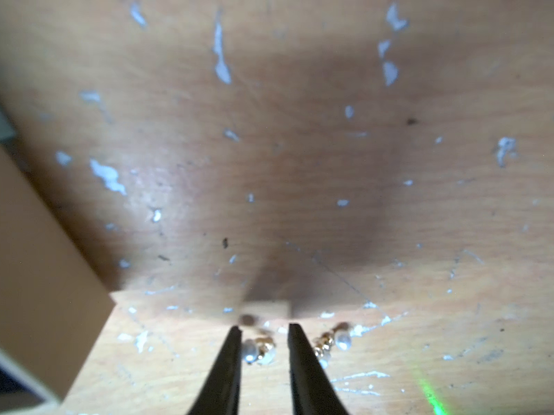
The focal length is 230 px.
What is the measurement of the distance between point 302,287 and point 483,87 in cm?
8.0

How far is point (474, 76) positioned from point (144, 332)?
140 millimetres

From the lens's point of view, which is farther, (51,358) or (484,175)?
(484,175)

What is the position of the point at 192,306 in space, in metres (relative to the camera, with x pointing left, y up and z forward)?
(0.035, -0.038, 0.092)

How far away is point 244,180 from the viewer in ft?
0.231

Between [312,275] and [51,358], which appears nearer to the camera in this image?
[51,358]

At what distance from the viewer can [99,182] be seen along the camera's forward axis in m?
0.064

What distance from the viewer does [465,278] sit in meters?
0.104

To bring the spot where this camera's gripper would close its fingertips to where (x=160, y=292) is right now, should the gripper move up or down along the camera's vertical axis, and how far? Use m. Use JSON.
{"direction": "up", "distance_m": 0.020}

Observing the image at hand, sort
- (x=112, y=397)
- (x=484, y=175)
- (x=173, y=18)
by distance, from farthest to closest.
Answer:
(x=112, y=397) → (x=484, y=175) → (x=173, y=18)

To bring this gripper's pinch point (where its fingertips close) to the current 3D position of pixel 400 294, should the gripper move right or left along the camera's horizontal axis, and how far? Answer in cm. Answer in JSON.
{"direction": "right", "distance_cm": 5.6}

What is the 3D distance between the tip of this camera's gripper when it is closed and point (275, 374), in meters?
0.042

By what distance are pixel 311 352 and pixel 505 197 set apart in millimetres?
83

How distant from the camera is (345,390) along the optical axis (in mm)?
139

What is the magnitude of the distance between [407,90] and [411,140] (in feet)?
0.045

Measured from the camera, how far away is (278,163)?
6.9cm

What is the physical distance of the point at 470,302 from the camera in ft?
0.369

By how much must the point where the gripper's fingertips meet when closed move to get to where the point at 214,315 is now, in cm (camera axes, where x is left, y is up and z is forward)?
(2.3, 0.8, 0.2)

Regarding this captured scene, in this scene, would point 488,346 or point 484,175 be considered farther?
point 488,346

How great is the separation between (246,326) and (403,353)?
84 mm

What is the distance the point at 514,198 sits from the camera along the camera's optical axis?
8.8cm

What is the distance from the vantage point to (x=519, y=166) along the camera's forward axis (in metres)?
0.082

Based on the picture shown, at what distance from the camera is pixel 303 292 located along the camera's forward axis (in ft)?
0.318

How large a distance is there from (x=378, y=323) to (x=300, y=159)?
0.282 ft

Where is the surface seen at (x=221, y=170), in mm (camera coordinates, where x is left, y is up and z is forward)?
(17, 10, 68)

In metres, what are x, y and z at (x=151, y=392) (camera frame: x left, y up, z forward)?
(0.067, -0.091, 0.118)

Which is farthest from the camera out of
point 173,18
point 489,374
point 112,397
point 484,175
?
point 489,374
